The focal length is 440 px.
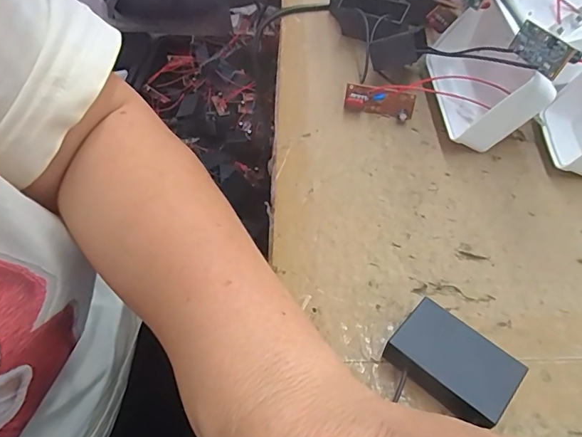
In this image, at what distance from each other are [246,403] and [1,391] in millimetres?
150

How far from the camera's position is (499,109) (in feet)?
0.773

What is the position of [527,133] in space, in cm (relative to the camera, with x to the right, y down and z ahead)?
(14.7, -5.2, 26.9)

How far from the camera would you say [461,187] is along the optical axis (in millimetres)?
250

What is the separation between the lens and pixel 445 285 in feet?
0.691

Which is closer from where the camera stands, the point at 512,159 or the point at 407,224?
the point at 407,224

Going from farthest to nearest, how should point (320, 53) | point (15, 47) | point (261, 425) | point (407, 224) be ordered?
point (320, 53)
point (407, 224)
point (15, 47)
point (261, 425)

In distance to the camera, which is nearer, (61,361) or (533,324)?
(533,324)

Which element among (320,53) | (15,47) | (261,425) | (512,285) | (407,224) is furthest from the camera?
(320,53)

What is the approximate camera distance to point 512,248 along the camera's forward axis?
0.221 metres

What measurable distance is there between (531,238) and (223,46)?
702 millimetres

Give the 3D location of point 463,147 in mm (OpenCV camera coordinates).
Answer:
(106, -43, 266)

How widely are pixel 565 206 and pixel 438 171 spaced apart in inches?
2.78

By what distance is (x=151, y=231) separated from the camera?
0.617 ft

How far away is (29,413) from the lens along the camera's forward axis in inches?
9.32

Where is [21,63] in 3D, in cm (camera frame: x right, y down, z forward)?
(-11.1, -6.4, 19.0)

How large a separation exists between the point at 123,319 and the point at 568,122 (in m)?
0.338

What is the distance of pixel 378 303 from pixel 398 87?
144mm

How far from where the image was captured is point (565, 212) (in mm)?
234

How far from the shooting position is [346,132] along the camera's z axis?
28.1 centimetres

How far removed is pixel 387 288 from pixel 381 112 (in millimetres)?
130

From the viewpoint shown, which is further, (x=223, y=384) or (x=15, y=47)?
(x=15, y=47)

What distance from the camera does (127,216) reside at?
0.636 feet
